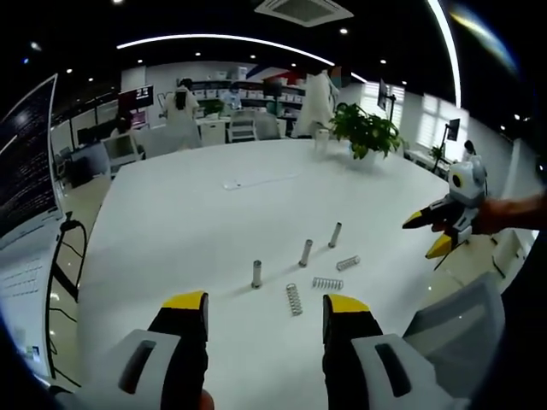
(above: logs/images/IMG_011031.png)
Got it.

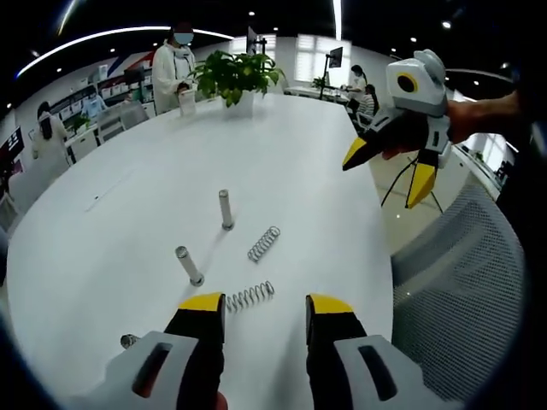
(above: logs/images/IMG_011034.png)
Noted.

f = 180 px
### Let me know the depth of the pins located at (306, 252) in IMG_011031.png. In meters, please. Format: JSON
{"result_m": 0.298}

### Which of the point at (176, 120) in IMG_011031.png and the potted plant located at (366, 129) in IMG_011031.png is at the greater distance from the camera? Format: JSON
{"result": "point at (176, 120) in IMG_011031.png"}

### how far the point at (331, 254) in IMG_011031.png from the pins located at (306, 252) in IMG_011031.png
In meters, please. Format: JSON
{"result_m": 0.081}

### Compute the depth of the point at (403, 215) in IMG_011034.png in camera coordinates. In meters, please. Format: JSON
{"result_m": 1.501}

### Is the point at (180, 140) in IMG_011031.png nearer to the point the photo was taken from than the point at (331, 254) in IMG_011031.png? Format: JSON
{"result": false}

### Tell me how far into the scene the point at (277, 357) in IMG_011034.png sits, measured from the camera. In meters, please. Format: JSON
{"result_m": 0.128}

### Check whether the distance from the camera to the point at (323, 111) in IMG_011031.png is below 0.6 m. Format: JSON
{"result": false}

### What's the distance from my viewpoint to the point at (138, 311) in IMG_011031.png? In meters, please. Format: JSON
{"result_m": 0.201}

